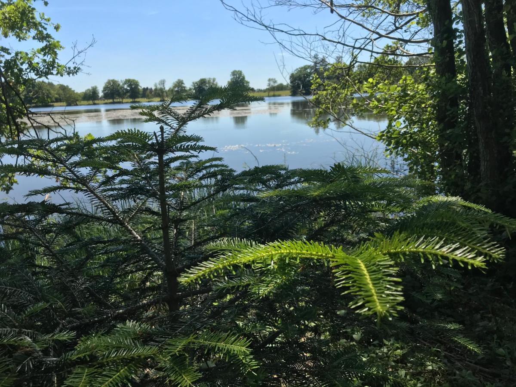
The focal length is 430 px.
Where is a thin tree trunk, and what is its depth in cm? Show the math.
Position in the image: (165, 231)
Opposite edges: (159, 127), (173, 311)
Size in pixels = sqrt((173 - 159)^2 + (311 - 127)^2) = 185 px
Real size: about 75.0 cm
Distance = focal length * real size / size in pixels = 430 * 75.0 / 185 = 174.3 cm
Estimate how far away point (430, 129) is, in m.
2.38
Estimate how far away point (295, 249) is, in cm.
158.3
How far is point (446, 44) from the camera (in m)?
2.30
